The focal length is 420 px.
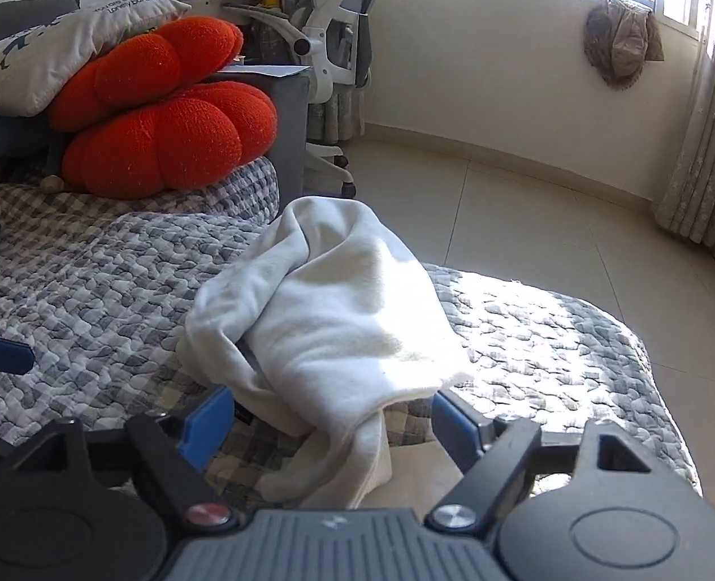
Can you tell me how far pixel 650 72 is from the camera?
60.10 inches

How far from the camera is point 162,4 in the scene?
0.571m

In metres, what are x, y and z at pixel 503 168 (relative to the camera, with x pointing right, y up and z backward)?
(0.775, 0.638, -2.068)

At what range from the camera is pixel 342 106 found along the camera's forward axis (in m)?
1.950

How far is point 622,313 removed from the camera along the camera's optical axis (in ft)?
3.786

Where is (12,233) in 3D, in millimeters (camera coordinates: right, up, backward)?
(-488, 82, -444)

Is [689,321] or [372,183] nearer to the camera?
[689,321]

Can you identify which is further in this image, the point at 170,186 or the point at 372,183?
the point at 372,183

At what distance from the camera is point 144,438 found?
0.256ft

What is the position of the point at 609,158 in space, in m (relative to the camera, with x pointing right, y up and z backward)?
(1.343, 0.691, -1.860)

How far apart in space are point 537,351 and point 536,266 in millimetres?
1062

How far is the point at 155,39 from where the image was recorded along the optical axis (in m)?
0.477

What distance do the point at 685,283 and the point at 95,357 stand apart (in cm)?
194.3

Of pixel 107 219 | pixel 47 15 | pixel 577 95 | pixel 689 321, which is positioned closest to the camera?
pixel 107 219

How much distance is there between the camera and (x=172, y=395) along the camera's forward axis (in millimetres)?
270

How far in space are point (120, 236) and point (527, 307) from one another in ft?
1.471

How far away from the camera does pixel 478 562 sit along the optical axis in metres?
0.046

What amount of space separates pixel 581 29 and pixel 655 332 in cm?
150.3

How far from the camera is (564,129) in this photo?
6.168 feet

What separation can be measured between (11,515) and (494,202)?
5.947 feet

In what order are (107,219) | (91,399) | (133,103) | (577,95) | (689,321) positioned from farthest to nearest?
(577,95)
(689,321)
(133,103)
(107,219)
(91,399)

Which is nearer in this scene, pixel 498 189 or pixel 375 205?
pixel 375 205

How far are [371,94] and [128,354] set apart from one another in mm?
2155
